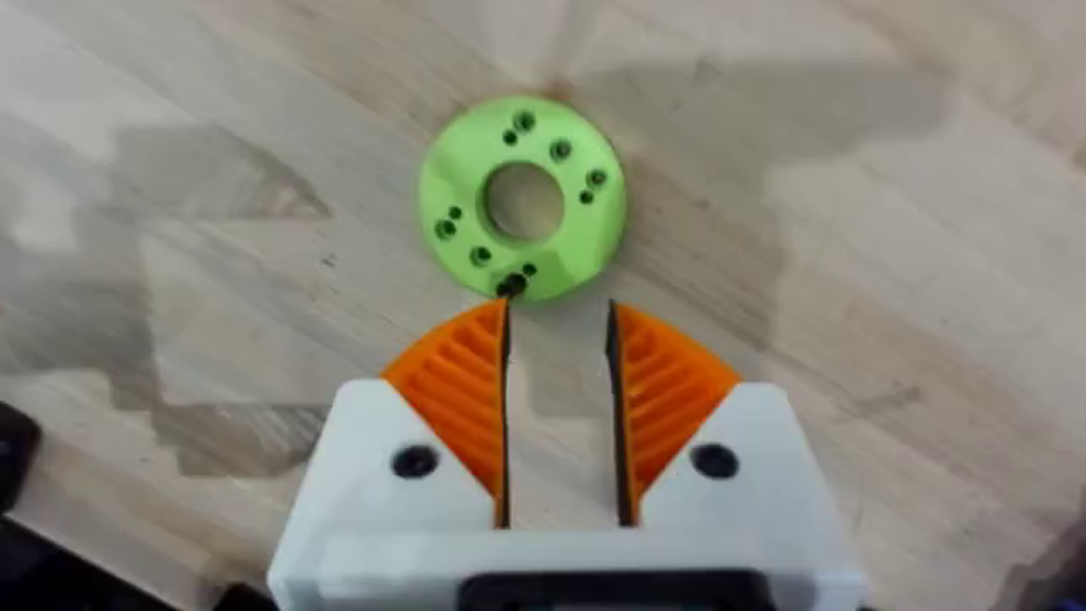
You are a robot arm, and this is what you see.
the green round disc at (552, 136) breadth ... 8.6 cm
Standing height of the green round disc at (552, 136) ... 2.1 cm
